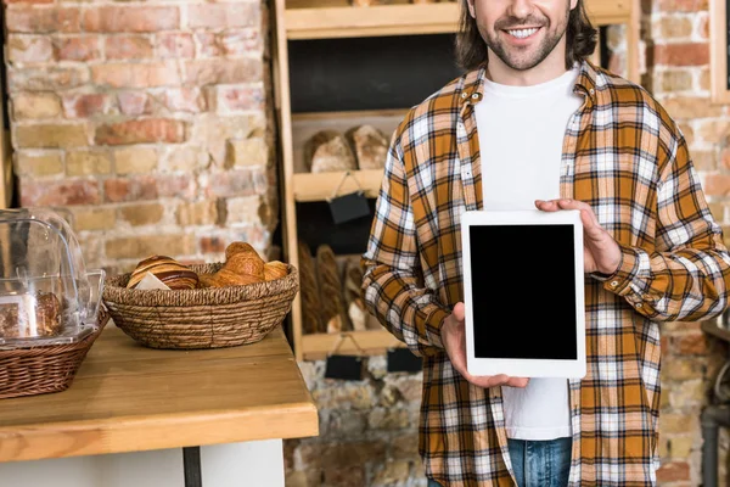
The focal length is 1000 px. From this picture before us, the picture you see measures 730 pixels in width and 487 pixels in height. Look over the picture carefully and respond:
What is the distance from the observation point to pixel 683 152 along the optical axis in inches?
67.8

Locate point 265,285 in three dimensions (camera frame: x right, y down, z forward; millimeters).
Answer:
(-150, 64, 1520)

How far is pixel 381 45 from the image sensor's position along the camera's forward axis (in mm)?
3104

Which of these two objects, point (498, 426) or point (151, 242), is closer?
point (498, 426)

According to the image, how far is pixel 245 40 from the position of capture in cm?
267

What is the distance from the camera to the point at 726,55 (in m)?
2.83

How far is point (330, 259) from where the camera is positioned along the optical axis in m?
2.95

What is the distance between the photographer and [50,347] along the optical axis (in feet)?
4.23

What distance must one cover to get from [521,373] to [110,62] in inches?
64.0

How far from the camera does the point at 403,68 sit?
312 centimetres

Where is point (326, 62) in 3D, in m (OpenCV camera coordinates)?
(-0.12, -0.56, 3.08)

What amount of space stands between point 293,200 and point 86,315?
4.52 feet

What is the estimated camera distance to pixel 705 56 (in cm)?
283

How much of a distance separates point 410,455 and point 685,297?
1496 millimetres

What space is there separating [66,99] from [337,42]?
2.85ft

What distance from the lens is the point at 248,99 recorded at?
106 inches

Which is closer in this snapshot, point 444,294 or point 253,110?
point 444,294

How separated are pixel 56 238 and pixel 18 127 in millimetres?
1280

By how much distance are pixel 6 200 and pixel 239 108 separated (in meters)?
0.65

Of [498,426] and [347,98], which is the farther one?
[347,98]

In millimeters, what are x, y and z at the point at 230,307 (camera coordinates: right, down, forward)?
(-201, 95, 1499)
